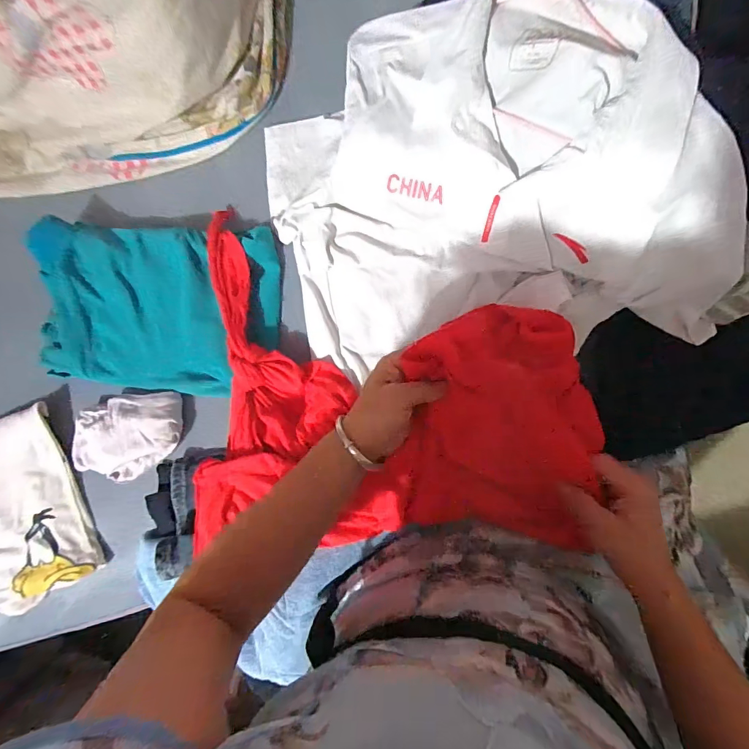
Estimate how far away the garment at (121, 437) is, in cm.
51.0
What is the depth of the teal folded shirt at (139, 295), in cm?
52.5
